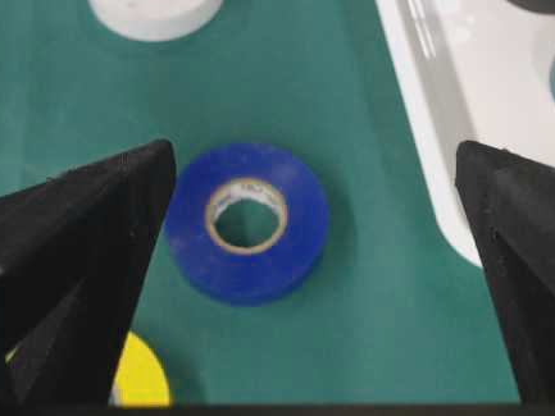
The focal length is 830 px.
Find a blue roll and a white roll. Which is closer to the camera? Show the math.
Blue roll: pixel (237, 275), depth: about 36.6 cm
White roll: pixel (149, 13), depth: about 42.8 cm
Compare the depths: 36.6 < 42.8
Answer: blue roll
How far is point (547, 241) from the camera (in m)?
0.108
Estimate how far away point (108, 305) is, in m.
0.126
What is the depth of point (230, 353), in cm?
36.6
